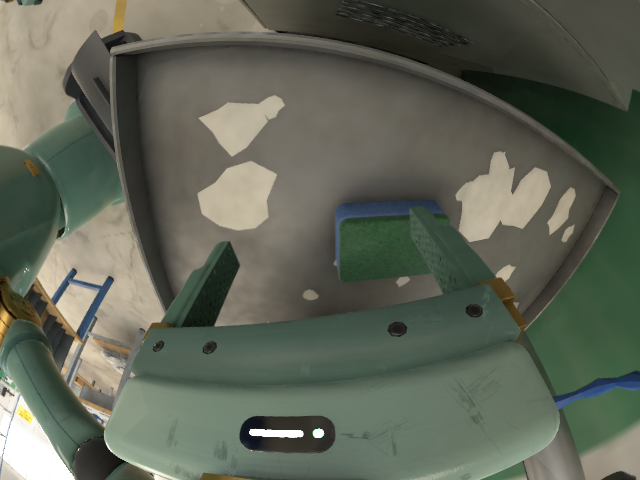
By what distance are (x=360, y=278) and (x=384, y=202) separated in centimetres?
7.0

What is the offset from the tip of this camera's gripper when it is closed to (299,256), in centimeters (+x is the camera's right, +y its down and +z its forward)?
(-1.9, 1.7, 9.1)

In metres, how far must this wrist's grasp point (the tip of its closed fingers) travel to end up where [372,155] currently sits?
0.08

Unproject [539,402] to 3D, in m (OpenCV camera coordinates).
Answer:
(0.042, 0.031, 0.028)

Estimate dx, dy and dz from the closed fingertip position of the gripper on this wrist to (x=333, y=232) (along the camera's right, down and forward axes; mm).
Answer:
(13, -6, 77)

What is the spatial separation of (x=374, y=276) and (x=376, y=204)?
6.4 centimetres

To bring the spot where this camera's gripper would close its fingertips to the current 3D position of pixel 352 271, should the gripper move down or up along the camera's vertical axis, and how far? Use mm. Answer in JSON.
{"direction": "down", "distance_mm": 28}

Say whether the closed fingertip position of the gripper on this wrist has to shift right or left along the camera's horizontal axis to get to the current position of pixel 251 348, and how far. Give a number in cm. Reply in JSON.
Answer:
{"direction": "left", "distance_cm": 1.7}

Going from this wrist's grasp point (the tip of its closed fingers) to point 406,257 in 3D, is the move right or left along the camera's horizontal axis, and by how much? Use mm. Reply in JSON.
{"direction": "right", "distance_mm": 75}

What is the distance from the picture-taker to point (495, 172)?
0.20 meters

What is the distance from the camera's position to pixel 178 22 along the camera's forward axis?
0.58 meters

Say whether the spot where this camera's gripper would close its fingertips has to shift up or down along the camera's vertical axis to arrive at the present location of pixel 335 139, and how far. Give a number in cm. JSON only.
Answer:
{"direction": "up", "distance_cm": 7.3}

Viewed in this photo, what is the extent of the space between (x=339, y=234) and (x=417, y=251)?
0.07 m

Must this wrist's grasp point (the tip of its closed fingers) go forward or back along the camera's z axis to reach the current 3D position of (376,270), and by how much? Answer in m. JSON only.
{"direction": "forward", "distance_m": 0.065}

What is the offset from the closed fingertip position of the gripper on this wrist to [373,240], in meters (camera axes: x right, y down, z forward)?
(0.042, 0.001, 0.044)

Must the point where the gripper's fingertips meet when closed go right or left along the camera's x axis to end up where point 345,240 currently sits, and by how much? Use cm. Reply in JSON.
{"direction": "right", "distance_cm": 2.0}

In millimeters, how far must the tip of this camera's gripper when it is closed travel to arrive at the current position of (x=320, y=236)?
79

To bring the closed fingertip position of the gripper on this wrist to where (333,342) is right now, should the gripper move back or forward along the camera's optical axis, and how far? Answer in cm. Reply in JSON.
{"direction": "back", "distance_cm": 9.5}

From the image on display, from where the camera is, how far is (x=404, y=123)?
172 millimetres

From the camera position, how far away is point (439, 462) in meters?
0.03
